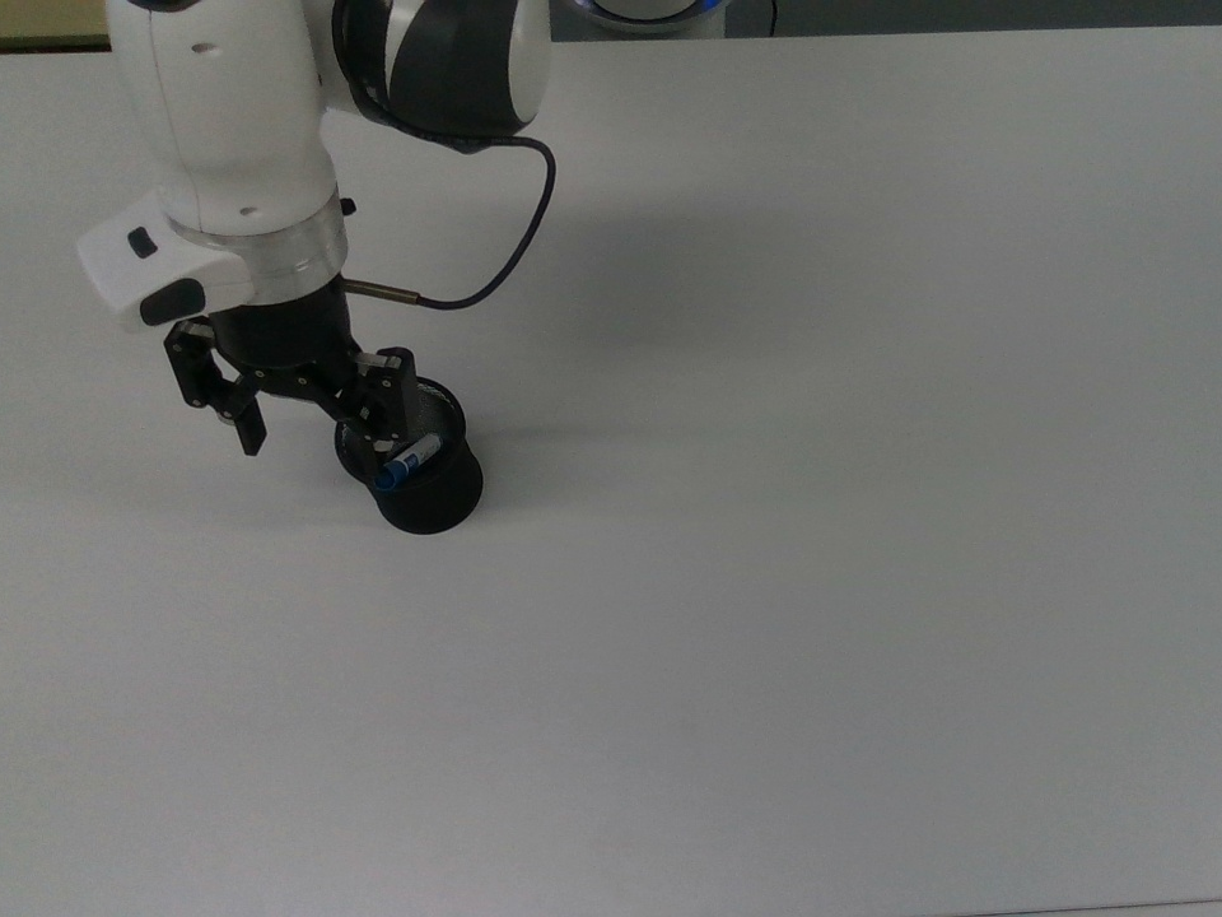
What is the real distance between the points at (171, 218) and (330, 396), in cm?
15.1
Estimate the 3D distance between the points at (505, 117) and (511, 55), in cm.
3.3
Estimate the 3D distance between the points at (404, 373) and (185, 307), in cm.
14.1
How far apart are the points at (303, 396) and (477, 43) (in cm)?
25.9
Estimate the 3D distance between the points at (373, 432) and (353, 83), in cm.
22.6
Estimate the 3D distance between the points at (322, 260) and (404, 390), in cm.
11.7
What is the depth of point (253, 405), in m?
0.739
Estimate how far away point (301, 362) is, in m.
0.645
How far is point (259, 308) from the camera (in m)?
0.614
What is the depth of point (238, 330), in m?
0.624
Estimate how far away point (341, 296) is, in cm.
65.1
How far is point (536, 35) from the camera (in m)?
0.579
